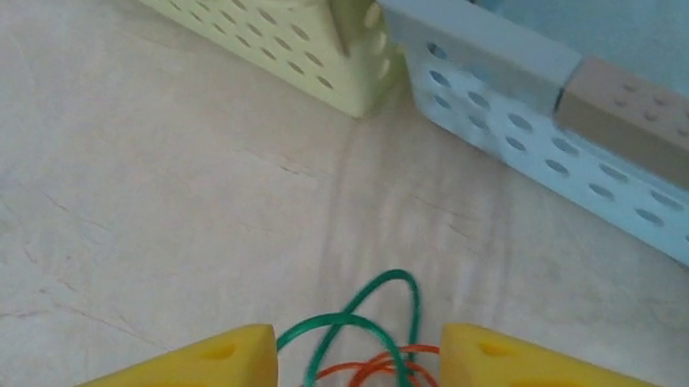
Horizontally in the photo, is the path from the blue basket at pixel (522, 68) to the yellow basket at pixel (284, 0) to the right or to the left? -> left
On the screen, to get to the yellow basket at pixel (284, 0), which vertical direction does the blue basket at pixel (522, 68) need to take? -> up
